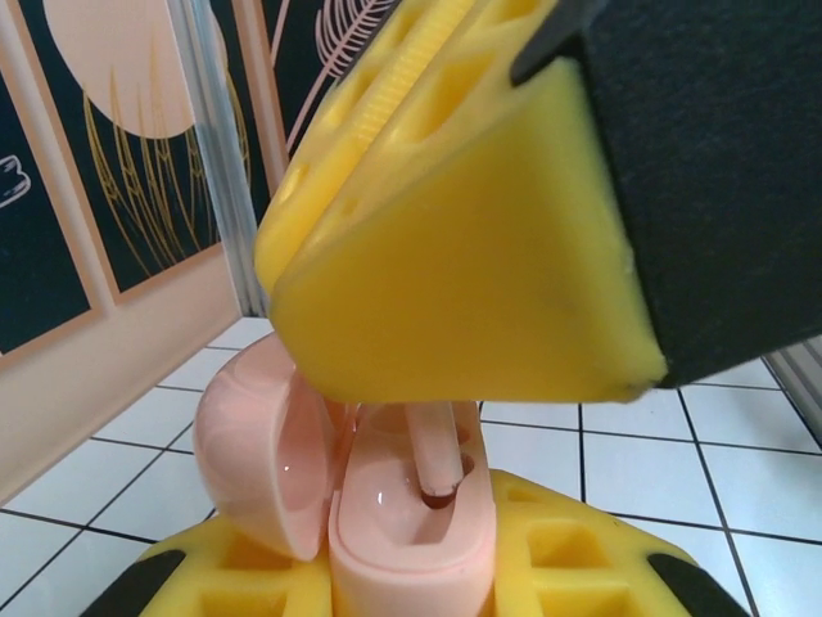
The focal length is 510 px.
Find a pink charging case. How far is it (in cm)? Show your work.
Pixel: (398, 514)
Edge pixels: (194, 435), (495, 539)
Size in pixels = sqrt((495 - 194)^2 + (539 - 435)^2) = 318 px
True size: about 3.8 cm
Distance = focal length * true size / size in pixels = 510 * 3.8 / 318 = 6.1 cm
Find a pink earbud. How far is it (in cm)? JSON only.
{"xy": [438, 465], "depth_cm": 6.8}
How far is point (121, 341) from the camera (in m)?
0.61
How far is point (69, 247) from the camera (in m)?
0.54
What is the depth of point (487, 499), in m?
0.07
